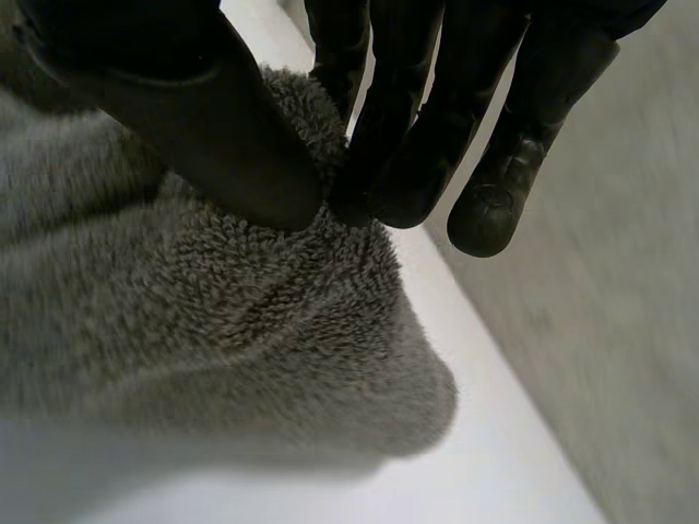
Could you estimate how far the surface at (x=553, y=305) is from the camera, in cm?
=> Looks like 59.3 centimetres.
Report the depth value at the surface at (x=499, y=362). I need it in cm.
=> Approximately 59.9 centimetres.
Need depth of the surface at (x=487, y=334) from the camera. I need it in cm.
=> About 63.1 centimetres.
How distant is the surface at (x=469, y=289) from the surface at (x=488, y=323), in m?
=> Around 0.058 metres.
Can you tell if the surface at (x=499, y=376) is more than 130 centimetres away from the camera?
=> No
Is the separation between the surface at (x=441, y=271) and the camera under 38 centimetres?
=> No
